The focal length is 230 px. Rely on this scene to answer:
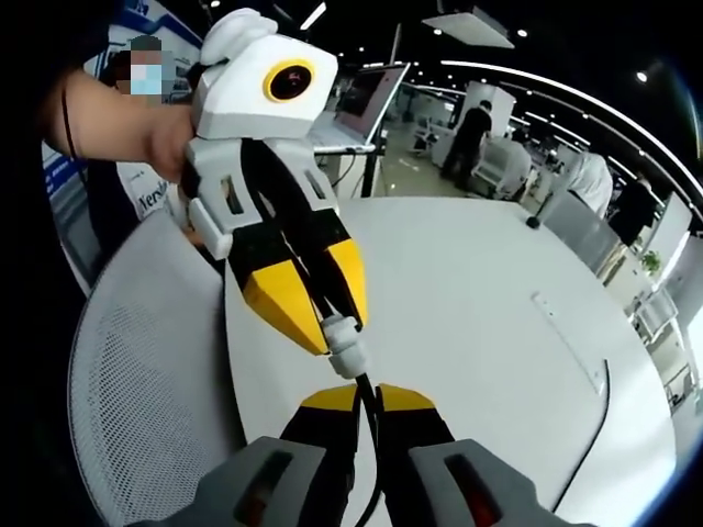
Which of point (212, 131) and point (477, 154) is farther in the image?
point (477, 154)

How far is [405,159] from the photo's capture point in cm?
371.4

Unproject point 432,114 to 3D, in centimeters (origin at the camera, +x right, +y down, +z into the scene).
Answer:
(155.2, -344.1, 406.3)

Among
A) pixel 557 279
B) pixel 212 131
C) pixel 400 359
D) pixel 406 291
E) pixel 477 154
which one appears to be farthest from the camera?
pixel 477 154

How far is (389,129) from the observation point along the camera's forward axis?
4.438 metres

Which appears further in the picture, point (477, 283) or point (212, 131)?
point (477, 283)

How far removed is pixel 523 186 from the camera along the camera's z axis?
228.6 cm

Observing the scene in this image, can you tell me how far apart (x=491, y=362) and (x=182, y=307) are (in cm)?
43.1

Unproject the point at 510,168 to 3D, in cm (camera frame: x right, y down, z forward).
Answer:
(166.3, -115.8, 201.9)

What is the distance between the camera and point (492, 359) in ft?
0.966

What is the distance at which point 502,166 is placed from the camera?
205.5 cm

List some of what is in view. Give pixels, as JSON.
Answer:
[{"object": "blue-and-white sign", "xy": [62, 172]}, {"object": "thin black cable", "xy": [374, 440]}]

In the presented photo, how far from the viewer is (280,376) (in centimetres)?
24.1

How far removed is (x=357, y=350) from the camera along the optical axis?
110mm

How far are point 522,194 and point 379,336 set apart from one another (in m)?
3.172

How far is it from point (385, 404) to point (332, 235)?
90 millimetres

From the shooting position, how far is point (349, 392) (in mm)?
93

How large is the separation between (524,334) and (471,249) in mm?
241
